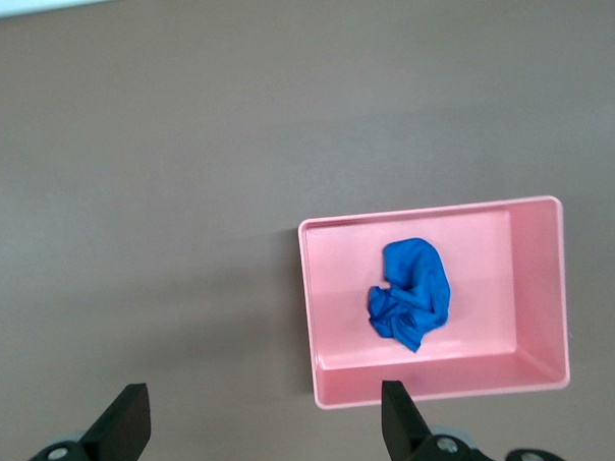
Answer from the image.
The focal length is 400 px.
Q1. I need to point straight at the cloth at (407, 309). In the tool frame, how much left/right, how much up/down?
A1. You'd move 17.6cm right and 7.3cm down.

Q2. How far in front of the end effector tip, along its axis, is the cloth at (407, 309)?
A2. Something like 37.6cm.

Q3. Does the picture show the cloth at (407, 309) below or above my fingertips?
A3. The cloth at (407, 309) appears above the fingertips in the picture.

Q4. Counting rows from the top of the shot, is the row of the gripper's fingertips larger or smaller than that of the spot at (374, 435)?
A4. The row number is smaller for the gripper's fingertips.

